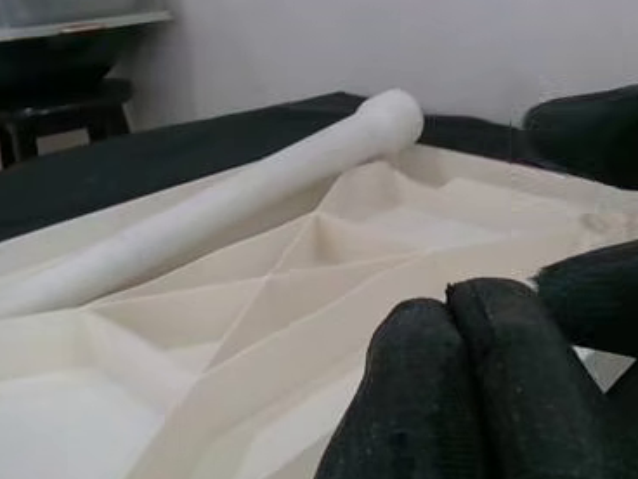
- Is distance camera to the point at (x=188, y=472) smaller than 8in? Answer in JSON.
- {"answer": false}
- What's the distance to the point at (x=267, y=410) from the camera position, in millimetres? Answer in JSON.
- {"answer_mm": 313}
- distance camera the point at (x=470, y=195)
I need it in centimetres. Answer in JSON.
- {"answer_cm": 54.9}
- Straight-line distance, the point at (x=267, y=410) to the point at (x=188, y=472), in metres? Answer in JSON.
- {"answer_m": 0.050}
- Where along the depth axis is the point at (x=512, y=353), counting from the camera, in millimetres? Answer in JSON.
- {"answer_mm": 72}
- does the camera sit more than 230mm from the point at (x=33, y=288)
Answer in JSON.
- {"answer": true}
